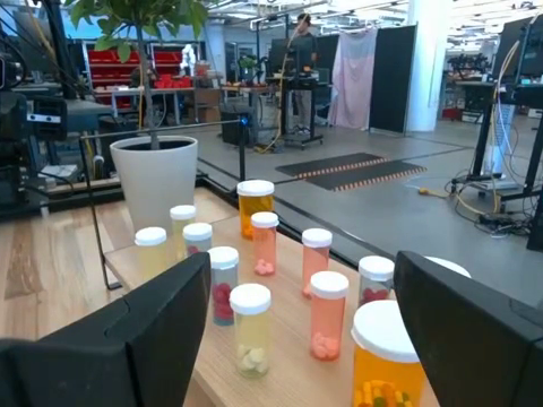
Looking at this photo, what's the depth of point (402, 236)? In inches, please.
about 112.9 in
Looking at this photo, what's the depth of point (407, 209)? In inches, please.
about 134.3 in
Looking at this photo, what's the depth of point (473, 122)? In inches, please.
about 235.2 in
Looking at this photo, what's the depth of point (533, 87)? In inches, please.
about 125.4 in
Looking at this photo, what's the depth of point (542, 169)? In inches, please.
about 146.6 in
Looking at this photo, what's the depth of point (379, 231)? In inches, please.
about 116.4 in
